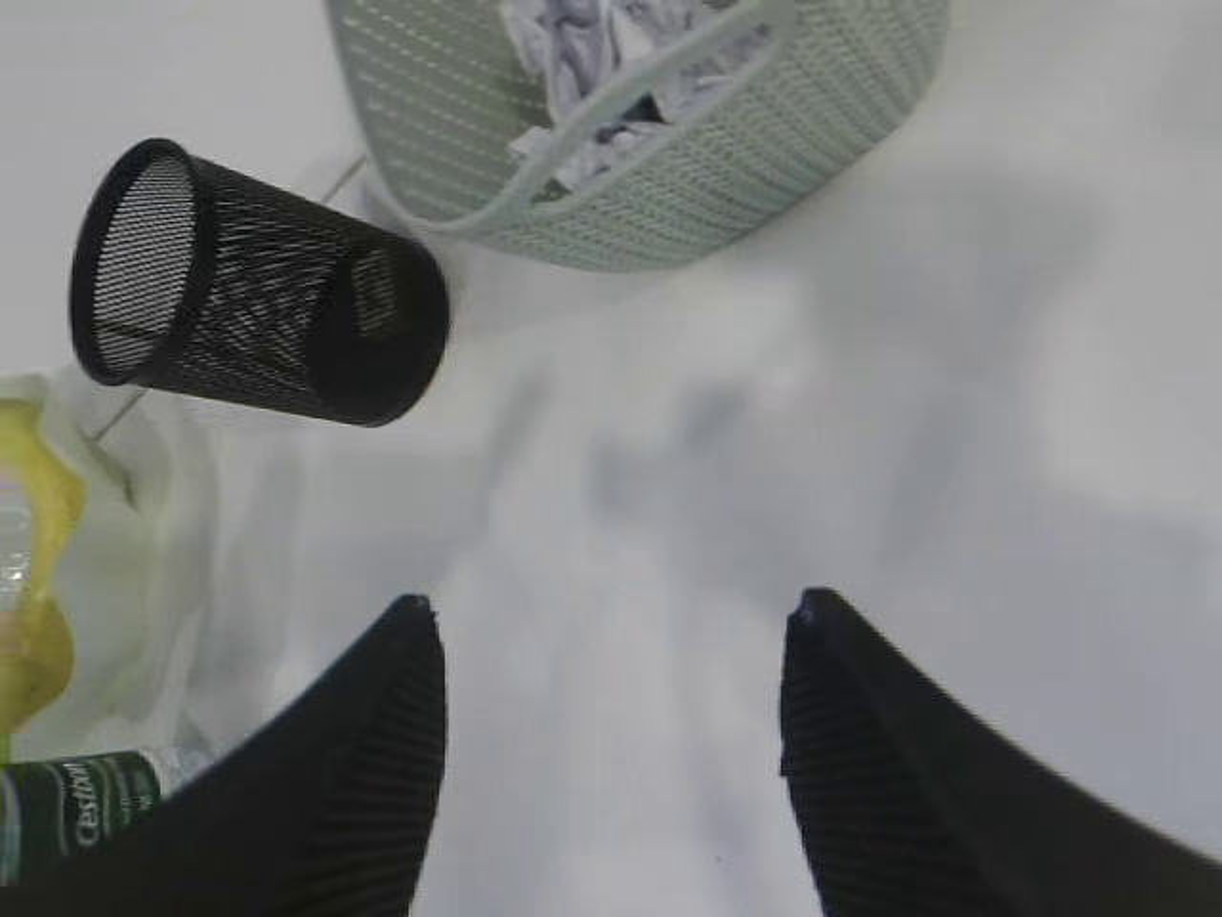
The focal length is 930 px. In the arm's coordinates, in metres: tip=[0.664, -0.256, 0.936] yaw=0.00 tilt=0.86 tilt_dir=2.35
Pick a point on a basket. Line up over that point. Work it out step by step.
Basket: pixel (766, 134)
Going straight down, the gripper lands at: (964, 587)
Error right in the picture: about -0.024 m
Error up in the picture: about 0.108 m
Picture right, in the arm's axes = (cos(yaw), sin(yaw)) = (cos(0.00), sin(0.00)) = (1.000, 0.000)
Picture up, in the arm's axes = (-sin(yaw), cos(yaw)) = (0.000, 1.000)
Move = error right * picture right + error up * picture up = -0.024 * (1.000, 0.000) + 0.108 * (0.000, 1.000) = (-0.024, 0.108) m
Goal = tip + move = (0.664, -0.256) + (-0.024, 0.108) = (0.640, -0.148) m
Distance to move = sqrt((-0.024)^2 + 0.108^2) = 0.111 m
Lined up to begin with (within 0.02 m)? 0.111 >= 0.02, so no
